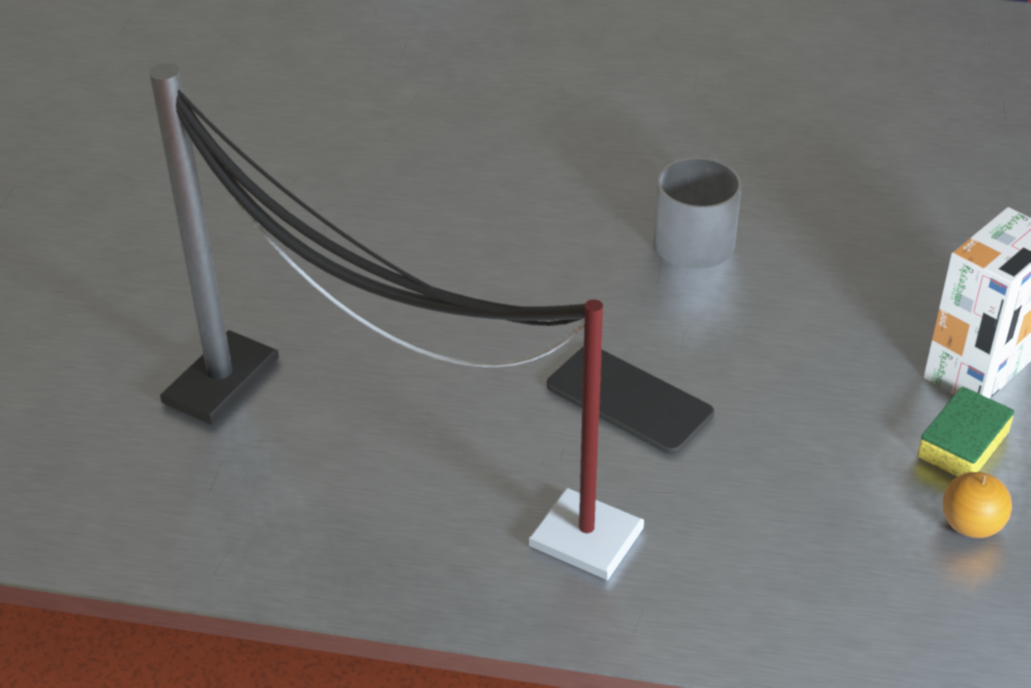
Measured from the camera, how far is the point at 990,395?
1.601 metres

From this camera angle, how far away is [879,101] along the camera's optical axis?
78.61 inches

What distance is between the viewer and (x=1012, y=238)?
153.3 cm

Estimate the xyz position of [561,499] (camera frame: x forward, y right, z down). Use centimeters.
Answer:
(149.3, 4.2, 14.5)

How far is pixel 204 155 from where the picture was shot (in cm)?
141.7

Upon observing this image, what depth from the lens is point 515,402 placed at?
1609 millimetres

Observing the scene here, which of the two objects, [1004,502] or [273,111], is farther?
[273,111]

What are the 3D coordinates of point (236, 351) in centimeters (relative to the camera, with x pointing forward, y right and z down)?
(164.6, -28.7, 0.8)

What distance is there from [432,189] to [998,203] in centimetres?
65.3

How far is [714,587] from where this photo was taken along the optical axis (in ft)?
4.702

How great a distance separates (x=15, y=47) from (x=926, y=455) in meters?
1.296

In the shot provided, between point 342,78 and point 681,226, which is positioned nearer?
point 681,226

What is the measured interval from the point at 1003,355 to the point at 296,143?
870mm

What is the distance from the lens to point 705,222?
1.718 metres

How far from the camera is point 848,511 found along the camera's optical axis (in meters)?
1.498

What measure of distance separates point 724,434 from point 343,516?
38.1 centimetres

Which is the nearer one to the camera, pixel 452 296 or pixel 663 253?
pixel 452 296
